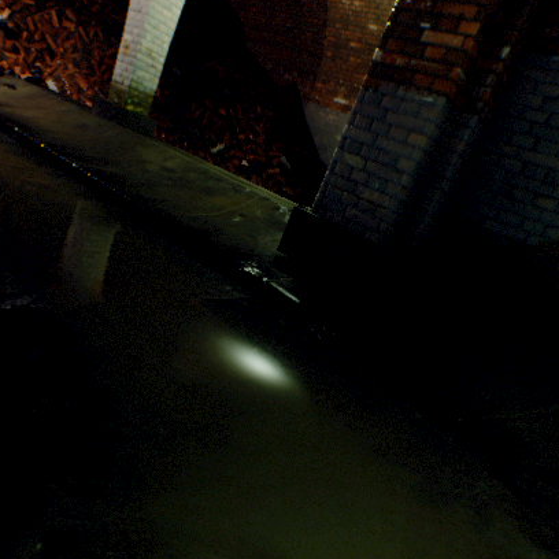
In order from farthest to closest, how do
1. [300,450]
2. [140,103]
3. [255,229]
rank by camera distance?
1. [140,103]
2. [255,229]
3. [300,450]

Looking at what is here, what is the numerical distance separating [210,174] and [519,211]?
3057 mm

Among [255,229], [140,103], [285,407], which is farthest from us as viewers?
[140,103]

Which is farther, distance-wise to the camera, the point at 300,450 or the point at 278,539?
the point at 300,450

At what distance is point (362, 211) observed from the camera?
10.9ft

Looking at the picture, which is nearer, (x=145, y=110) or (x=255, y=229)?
(x=255, y=229)

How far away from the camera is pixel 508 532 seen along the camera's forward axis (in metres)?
1.52

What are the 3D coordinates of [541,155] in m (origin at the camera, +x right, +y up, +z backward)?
(1.93, 0.91, -3.21)

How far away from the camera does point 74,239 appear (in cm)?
265

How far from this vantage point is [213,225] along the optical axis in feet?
12.4

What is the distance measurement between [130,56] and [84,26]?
416 cm

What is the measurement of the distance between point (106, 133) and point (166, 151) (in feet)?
3.27

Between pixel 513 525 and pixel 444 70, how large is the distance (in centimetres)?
273

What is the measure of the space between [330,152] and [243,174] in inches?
91.8

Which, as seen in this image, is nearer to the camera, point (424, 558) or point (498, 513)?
point (424, 558)

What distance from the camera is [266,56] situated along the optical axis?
10.9m

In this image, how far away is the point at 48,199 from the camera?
10.6ft

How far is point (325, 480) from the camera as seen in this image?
1.41 metres

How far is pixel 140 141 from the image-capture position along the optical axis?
5.48m

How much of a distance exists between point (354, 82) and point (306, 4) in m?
2.01

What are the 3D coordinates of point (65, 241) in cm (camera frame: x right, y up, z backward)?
(-123, 21, -255)

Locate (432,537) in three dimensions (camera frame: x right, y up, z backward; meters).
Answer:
(0.48, -0.81, -1.35)

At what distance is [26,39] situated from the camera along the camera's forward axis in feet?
27.7
